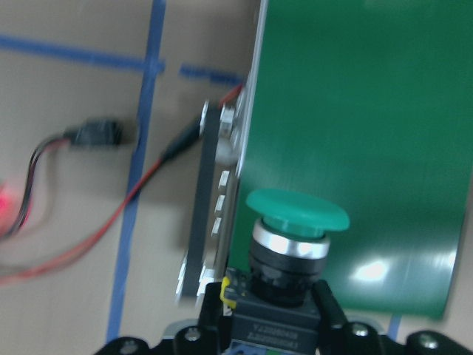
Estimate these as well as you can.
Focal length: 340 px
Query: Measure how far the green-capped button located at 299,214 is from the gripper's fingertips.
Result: About 7.0 cm.
